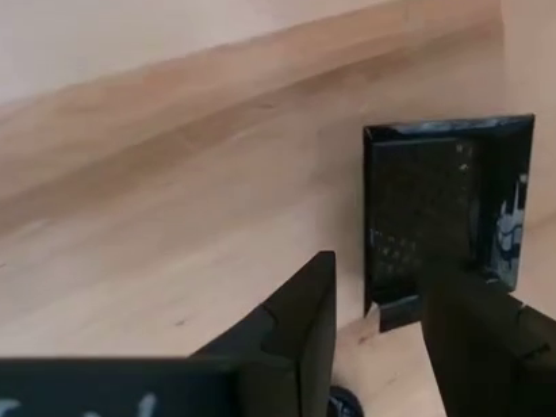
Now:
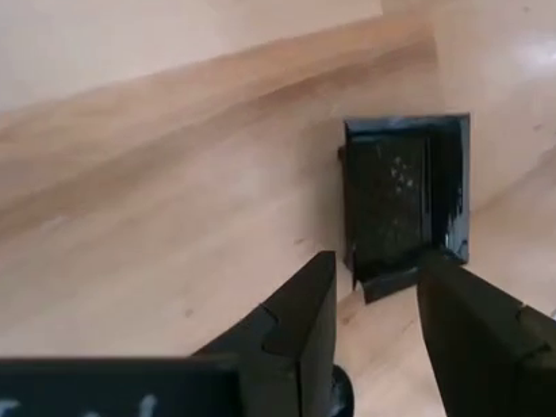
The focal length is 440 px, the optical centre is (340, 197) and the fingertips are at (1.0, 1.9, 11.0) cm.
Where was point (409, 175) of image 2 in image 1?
[450, 183]
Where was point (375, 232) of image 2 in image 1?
[401, 247]
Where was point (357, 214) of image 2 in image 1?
[381, 229]
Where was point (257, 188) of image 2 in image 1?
[265, 194]
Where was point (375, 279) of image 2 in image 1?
[396, 303]
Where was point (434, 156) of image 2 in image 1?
[486, 161]
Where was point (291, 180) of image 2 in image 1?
[307, 185]
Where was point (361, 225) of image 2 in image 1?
[384, 239]
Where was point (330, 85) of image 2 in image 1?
[362, 76]
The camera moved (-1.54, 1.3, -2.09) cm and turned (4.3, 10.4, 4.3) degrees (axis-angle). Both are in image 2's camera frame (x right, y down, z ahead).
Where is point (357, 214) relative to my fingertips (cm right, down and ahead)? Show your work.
Match in image 1: (381, 229)
Lens distortion: small
With the camera's turn undone = (381, 229) rotated by (-4.3, -10.4, -4.3) degrees = (305, 262)
Disparity in x = 305 − 357 = -52 px
Pixels from centre = 305 − 340 = -35 px
Depth = (focal length × move right − pixels from centre × move ahead) / disparity = (440 × (-1.54) − (-35) × (-2.09)) / (-52) = (-677.6 − 73.15) / (-52) = -750.75 / (-52) = 14.4 cm
Right of the camera = (x − centre x) × depth / focal length = (357 − 340) × 14.4 / 440 = 0.6 cm
Down from the camera = (y − centre y) × depth / focal length = (214 − 197) × 14.4 / 440 = 0.6 cm
Offset = (right, down, depth) − fingertips = (0.6, 0.6, 14.4) − (1.0, 1.9, 11.0) = (-0.4, -1.3, 3.4) cm
If I closed now, would that point be between the fingertips? no
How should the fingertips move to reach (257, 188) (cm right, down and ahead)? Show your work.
Match in image 1: (265, 194)
Lens distortion: small
With the camera's turn undone = (265, 194) rotated by (-4.3, -10.4, -4.3) degrees = (180, 237)
Disparity in x = 180 − 257 = -77 px
Pixels from centre = 180 − 340 = -160 px
Depth = (focal length × move right − pixels from centre × move ahead) / disparity = (440 × (-1.54) − (-160) × (-2.09)) / (-77) = (-677.6 − 334.4) / (-77) = -1012 / (-77) = 13.1 cm
Right of the camera = (x − centre x) × depth / focal length = (257 − 340) × 13.1 / 440 = -2.5 cm
Down from the camera = (y − centre y) × depth / focal length = (188 − 197) × 13.1 / 440 = -0.3 cm
Offset = (right, down, depth) − fingertips = (-2.5, -0.3, 13.1) − (1.0, 1.9, 11.0) = (-3.5, -2.2, 2.1) cm
If I closed now, would that point be between the fingertips? no
